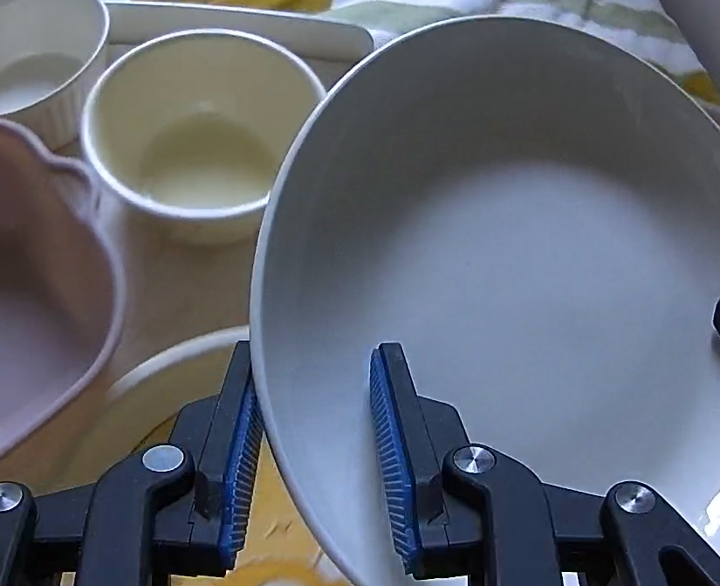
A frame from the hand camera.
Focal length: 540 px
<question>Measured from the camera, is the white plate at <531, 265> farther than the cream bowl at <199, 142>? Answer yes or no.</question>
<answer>No</answer>
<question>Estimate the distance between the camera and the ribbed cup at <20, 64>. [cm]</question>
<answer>28.0 cm</answer>
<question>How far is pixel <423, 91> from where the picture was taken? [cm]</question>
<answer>13.6 cm</answer>
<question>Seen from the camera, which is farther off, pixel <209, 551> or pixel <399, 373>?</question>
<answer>Pixel <399, 373></answer>
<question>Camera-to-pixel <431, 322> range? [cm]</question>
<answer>13.0 cm</answer>
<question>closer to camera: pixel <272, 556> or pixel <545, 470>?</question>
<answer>Pixel <545, 470></answer>
